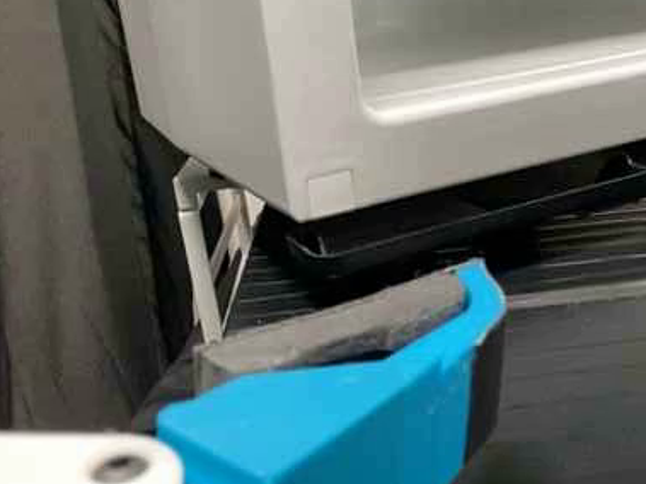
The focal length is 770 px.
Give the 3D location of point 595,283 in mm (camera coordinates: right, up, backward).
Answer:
(111, -17, -310)

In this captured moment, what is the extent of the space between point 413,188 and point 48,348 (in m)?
0.70

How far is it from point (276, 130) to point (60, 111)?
2.140 ft

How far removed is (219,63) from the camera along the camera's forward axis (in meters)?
0.34

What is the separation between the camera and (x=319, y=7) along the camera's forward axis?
28.0 centimetres

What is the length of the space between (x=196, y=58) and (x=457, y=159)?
0.463ft

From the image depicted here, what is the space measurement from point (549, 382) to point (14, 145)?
74.9 centimetres

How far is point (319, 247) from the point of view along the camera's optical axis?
314mm

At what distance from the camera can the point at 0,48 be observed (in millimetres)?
834

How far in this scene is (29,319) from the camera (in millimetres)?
891

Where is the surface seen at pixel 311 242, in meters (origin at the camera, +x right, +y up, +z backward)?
(-0.005, 0.000, -0.323)

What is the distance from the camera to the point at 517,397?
9.39 inches

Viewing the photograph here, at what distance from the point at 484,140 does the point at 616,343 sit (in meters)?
0.11

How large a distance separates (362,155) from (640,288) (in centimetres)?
12.2

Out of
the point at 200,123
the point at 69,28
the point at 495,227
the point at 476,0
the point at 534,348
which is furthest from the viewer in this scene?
the point at 69,28

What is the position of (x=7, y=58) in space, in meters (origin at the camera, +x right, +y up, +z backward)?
(-0.337, 0.197, -0.838)

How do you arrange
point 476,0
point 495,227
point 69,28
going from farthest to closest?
point 69,28, point 476,0, point 495,227

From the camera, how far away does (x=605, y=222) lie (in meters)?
0.38

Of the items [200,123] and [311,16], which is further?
[200,123]

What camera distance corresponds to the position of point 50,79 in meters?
0.86

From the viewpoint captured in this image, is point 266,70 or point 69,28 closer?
point 266,70

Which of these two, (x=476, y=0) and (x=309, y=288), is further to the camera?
(x=476, y=0)

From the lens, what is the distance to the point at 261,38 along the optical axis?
0.28 m
